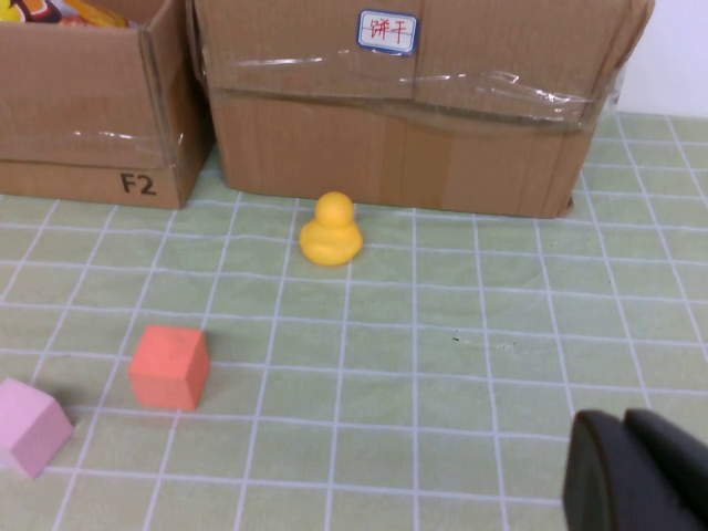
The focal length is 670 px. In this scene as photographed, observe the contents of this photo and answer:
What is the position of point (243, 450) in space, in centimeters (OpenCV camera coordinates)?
(-6.4, 10.0, 39.6)

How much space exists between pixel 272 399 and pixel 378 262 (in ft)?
0.473

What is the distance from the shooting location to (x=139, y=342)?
0.404 meters

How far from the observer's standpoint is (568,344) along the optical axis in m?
0.460

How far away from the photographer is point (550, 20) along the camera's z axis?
0.420 metres

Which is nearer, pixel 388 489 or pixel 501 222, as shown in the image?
pixel 388 489

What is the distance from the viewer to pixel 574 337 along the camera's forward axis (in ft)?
1.524

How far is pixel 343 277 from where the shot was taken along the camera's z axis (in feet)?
1.635

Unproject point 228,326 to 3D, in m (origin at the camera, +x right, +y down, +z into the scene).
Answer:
(-0.085, 0.032, 0.462)

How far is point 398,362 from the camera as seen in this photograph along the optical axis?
0.445 meters

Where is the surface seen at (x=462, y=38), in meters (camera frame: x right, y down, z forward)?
(0.071, -0.156, 0.433)

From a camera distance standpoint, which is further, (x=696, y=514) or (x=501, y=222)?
(x=501, y=222)

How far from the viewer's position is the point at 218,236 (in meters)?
0.526

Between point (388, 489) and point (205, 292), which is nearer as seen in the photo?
point (388, 489)

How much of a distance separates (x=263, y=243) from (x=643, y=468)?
44.4 centimetres

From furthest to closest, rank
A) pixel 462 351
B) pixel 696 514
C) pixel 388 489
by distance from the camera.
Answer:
pixel 462 351 > pixel 388 489 > pixel 696 514

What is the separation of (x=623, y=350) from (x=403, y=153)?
212mm

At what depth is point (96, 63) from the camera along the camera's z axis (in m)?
0.450

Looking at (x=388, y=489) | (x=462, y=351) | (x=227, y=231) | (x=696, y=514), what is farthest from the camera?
(x=227, y=231)

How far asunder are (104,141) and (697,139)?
52.9cm

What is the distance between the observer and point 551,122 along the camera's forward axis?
475 millimetres

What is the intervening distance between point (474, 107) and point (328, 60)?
0.347ft

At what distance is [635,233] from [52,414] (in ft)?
1.450
